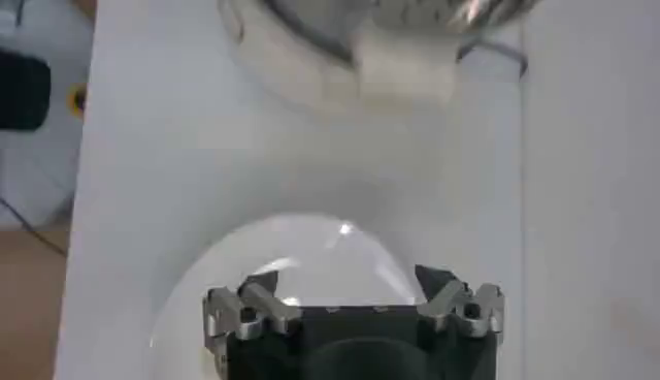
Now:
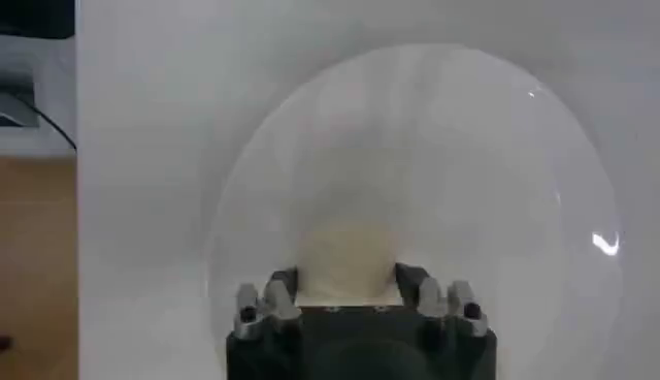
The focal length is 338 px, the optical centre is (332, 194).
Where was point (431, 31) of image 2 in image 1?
[305, 197]
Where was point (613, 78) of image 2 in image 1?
[423, 221]
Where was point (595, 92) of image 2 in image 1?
[412, 230]
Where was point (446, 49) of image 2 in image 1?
[309, 214]
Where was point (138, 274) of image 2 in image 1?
[98, 362]
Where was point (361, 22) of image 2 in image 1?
[259, 193]
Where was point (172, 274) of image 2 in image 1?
[122, 360]
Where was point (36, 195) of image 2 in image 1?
out of view
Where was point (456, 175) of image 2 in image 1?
[318, 288]
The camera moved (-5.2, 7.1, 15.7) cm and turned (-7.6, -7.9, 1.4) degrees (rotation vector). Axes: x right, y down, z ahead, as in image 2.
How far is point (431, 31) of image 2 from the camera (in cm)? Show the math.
Match in image 1: (305, 197)
Lens distortion: small
Without the rotation = (305, 197) rotated by (7.6, 7.9, -1.4) degrees = (351, 152)
Parallax in y = 152 - 31 = 121 px
Pixels from centre = 152 - 194 = -42 px
Depth = (focal length * move down - pixels from centre * move ahead) / parallax = (338 * 7.1 - (-42) * 15.7) / 121 = (2399.8 - (-659.4)) / 121 = 3059.2 / 121 = 25.3 cm
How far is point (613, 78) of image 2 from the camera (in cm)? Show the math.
Match in image 1: (423, 221)
Lens distortion: small
Without the rotation = (423, 221) rotated by (7.6, 7.9, -1.4) degrees = (475, 173)
Parallax in x = 475 - 613 = -138 px
Pixels from centre = 475 - 332 = 143 px
Depth = (focal length * move right - pixels from centre * move ahead) / parallax = (338 * (-5.2) - 143 * 15.7) / (-138) = (-1757.6 - 2245.1) / (-138) = -4002.7 / (-138) = 29.0 cm
